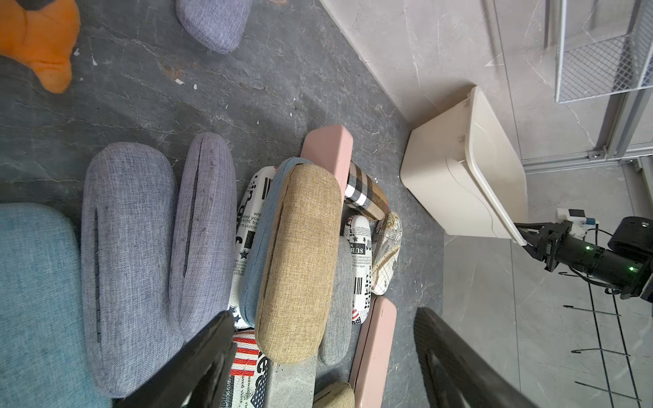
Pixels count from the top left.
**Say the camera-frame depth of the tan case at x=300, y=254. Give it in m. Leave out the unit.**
0.192

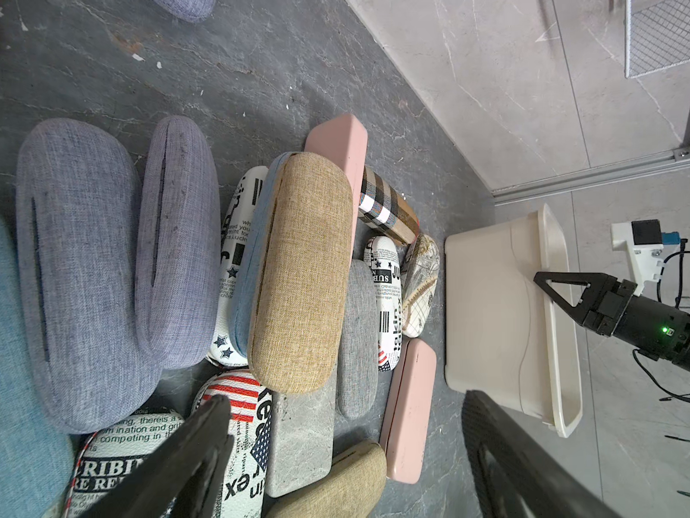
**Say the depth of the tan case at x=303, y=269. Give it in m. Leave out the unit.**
0.194

